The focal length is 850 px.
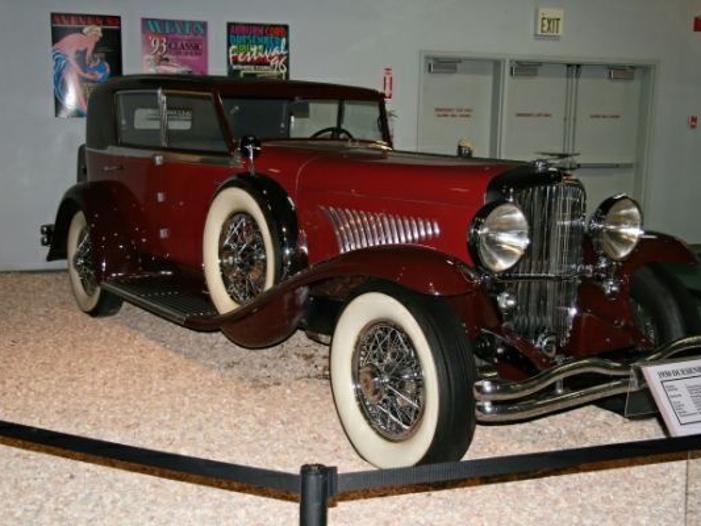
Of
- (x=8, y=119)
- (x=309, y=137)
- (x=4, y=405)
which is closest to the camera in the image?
(x=4, y=405)

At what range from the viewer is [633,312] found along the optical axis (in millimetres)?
4117

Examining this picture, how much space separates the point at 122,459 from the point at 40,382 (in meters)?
2.58

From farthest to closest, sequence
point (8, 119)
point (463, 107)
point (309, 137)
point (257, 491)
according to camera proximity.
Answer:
point (463, 107), point (8, 119), point (309, 137), point (257, 491)

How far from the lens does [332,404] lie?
442 cm

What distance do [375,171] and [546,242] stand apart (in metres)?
0.88

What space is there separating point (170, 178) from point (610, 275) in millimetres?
2734

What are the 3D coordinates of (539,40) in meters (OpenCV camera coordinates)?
(2.05, -2.41, 9.15)

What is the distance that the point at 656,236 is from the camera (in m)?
4.24

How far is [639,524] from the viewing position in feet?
10.5

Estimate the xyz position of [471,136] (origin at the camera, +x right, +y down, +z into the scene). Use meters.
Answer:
(1.33, -1.39, 9.29)

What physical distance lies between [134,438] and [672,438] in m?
2.41

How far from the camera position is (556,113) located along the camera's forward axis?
9546 mm

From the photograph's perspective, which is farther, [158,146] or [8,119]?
[8,119]

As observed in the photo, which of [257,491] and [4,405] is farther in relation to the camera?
[4,405]

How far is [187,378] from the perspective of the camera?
15.8 ft

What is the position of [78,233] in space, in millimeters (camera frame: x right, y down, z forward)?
(-1897, -206, 5953)

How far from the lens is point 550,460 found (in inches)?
95.0

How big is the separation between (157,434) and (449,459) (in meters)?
1.49

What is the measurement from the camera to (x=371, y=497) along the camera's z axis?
11.2ft

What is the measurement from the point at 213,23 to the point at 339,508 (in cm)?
590

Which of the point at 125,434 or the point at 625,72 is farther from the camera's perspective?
the point at 625,72

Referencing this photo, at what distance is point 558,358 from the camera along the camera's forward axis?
11.7 ft
